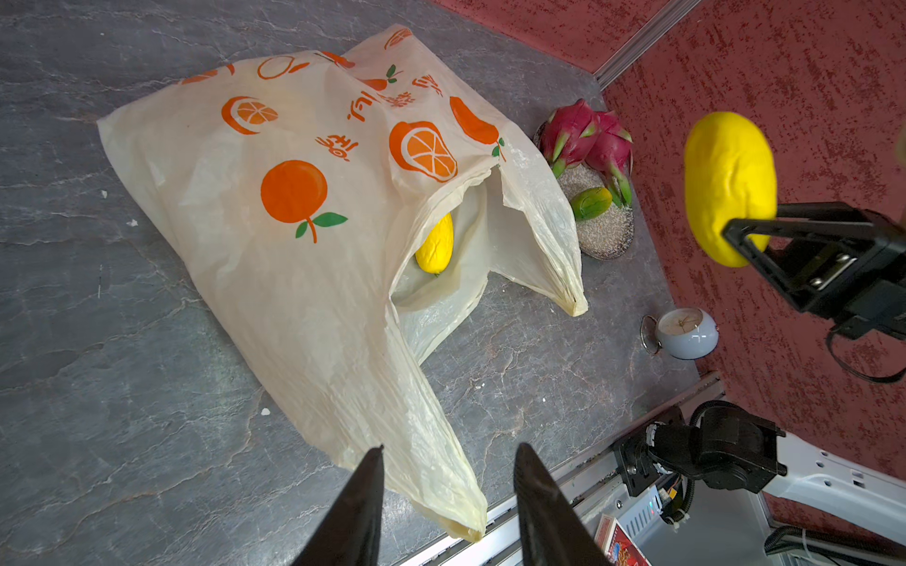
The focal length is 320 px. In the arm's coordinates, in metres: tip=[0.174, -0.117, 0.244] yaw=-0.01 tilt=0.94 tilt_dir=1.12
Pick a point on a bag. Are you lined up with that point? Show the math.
Bag: pixel (294, 166)
Going straight down, the gripper lands at: (356, 435)
Gap right in the image ≈ -0.056 m
Gap up in the image ≈ 0.161 m
Image right, in the arm's axes = (cos(yaw), sin(yaw)) = (cos(-0.01), sin(-0.01)) = (1.000, -0.010)
Image up, in the arm's axes = (-sin(yaw), cos(yaw)) = (0.010, 1.000)
Move = gap right × image right + gap up × image up = -0.056 × (1.000, -0.010) + 0.161 × (0.010, 1.000) = (-0.054, 0.162) m
Target = tip + move = (0.174, -0.117) + (-0.054, 0.162) = (0.120, 0.045) m
Distance to move = √((-0.054)² + 0.162²) = 0.171 m
Lined up (within 0.02 m)? 0.171 ≥ 0.02, so no
